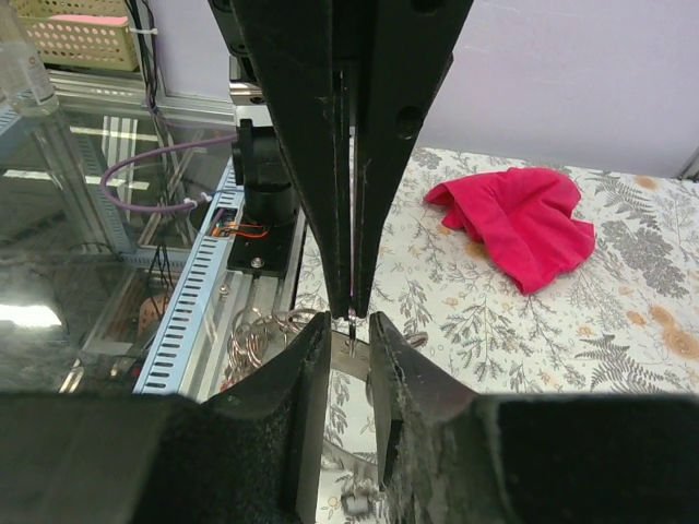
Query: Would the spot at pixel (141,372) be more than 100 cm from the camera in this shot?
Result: No.
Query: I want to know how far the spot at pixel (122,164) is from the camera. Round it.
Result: 62 cm.
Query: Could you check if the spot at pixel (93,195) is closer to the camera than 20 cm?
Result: No.
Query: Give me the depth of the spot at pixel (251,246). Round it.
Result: 52 cm.
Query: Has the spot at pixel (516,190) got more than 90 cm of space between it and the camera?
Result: No.
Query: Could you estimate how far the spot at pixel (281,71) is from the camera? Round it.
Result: 10 cm.
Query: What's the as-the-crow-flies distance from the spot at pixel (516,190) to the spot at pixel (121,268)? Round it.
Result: 50 cm.
